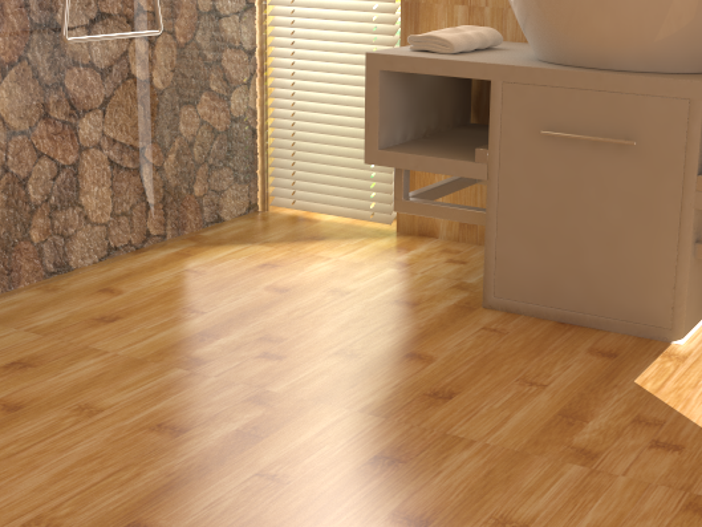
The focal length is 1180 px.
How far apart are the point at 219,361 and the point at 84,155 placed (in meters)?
0.80

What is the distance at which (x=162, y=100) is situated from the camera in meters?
3.15

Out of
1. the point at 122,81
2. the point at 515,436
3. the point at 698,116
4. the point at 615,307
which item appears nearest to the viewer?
the point at 515,436

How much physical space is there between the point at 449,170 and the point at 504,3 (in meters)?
0.62

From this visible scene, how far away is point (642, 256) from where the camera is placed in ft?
8.20

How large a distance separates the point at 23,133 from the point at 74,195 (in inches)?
9.0

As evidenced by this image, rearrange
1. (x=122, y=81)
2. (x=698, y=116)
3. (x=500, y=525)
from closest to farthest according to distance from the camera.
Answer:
(x=500, y=525), (x=698, y=116), (x=122, y=81)

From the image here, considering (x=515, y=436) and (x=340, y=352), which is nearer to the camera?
(x=515, y=436)

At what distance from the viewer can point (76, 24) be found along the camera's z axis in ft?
9.35

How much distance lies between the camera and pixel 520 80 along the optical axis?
8.38 feet

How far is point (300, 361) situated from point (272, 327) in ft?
0.73

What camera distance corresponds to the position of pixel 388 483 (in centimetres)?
189

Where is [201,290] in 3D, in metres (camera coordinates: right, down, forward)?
(-0.36, 0.06, 2.87)

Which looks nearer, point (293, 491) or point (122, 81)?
point (293, 491)

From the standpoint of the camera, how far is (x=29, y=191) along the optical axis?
2811 millimetres

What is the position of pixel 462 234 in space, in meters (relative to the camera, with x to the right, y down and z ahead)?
(0.31, -0.08, 3.30)

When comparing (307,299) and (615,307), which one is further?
(307,299)

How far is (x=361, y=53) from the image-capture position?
332 cm

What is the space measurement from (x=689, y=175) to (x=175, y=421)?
45.1 inches

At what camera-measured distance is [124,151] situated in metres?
3.06

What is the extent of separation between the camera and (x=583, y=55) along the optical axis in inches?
98.8

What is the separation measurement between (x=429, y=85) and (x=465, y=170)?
374mm

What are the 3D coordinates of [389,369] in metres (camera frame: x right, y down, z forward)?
(0.08, 0.21, 2.36)
